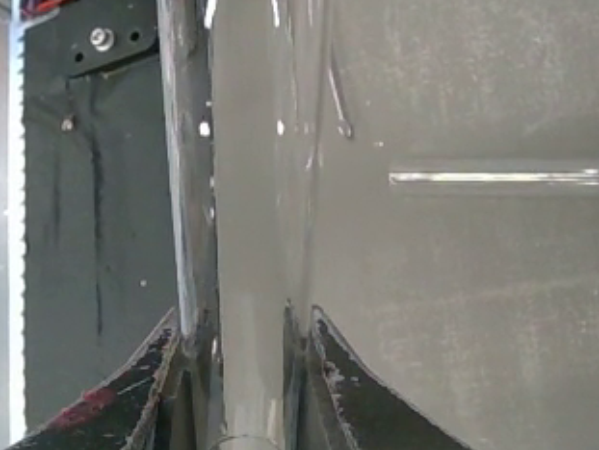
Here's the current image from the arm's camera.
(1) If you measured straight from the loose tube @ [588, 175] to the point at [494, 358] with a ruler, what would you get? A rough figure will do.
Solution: The loose tube @ [588, 175] and the point at [494, 358] sit about 8 cm from each other.
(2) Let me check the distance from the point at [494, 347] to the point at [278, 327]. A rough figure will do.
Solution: Going straight from the point at [494, 347] to the point at [278, 327] covers 23 cm.
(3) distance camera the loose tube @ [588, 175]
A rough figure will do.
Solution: The loose tube @ [588, 175] is at a depth of 31 cm.
